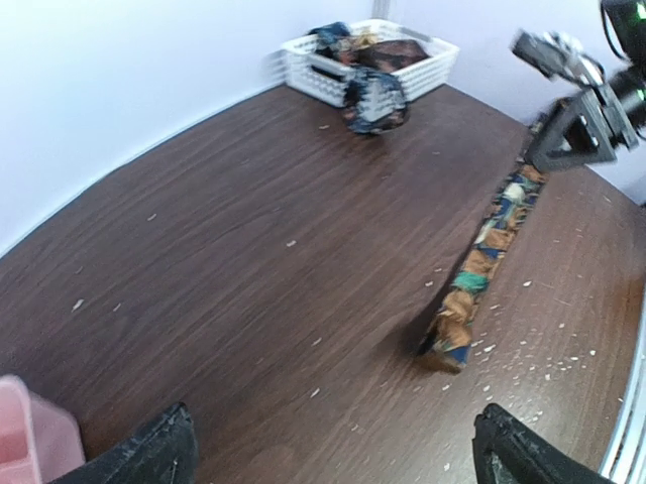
Depth to the spot at <590, 123>, please.
A) 136 mm B) 219 mm
-> B) 219 mm
Which one is more distant from the lens: the spot at <587, 47> or the spot at <494, 401>?
A) the spot at <587, 47> B) the spot at <494, 401>
-> A) the spot at <587, 47>
So how far is the spot at <587, 47> from the spot at <590, 123>?
A) 1670 mm B) 829 mm C) 412 mm
-> C) 412 mm
Now determine: the spot at <143, 435> or the spot at <339, 335>, which is farther from the camera?
A) the spot at <143, 435> B) the spot at <339, 335>
-> B) the spot at <339, 335>
Less than 200 mm between the lens and the spot at <317, 402>?
A) No B) Yes
-> A) No
I want to know how far the spot at <323, 278> is from the camera.
A) 682 mm B) 340 mm
-> B) 340 mm
